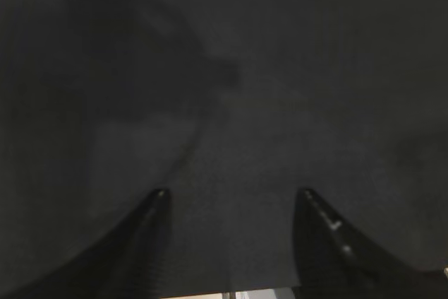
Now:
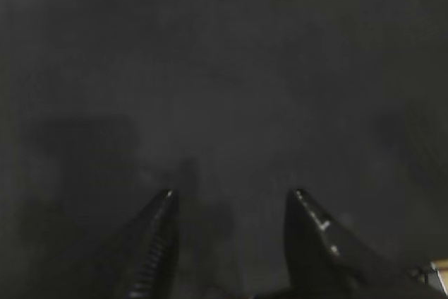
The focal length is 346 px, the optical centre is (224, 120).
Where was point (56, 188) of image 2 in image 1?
[54, 180]
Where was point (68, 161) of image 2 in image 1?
[64, 154]
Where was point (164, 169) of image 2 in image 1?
[163, 172]
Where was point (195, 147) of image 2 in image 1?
[196, 152]
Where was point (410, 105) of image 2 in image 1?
[436, 129]
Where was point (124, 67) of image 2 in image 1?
[122, 48]
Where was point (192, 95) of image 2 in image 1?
[198, 93]
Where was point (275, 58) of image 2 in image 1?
[300, 55]
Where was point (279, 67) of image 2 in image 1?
[301, 67]
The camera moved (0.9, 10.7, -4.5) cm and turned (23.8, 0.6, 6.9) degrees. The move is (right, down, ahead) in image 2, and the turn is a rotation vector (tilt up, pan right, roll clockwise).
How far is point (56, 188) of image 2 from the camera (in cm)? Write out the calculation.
In image 1: (54, 180)
Lens distortion: small
With the camera's turn undone = (54, 180) rotated by (-23.8, -0.6, -6.9) degrees = (35, 378)
Parallax in y = 378 − 188 = 190 px
Pixels from centre = 378 − 120 = 258 px
Depth = (focal length × move down − pixels from centre × move ahead) / parallax = (346 × 10.7 − 258 × (-4.5)) / 190 = (3702.2 − (-1161)) / 190 = 4863.2 / 190 = 25.6 cm
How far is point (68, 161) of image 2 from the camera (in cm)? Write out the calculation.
In image 1: (64, 154)
Lens distortion: small
With the camera's turn undone = (64, 154) rotated by (-23.8, -0.6, -6.9) degrees = (50, 340)
Parallax in y = 340 − 161 = 179 px
Pixels from centre = 340 − 120 = 220 px
Depth = (focal length × move down − pixels from centre × move ahead) / parallax = (346 × 10.7 − 220 × (-4.5)) / 179 = (3702.2 − (-990)) / 179 = 4692.2 / 179 = 26.2 cm
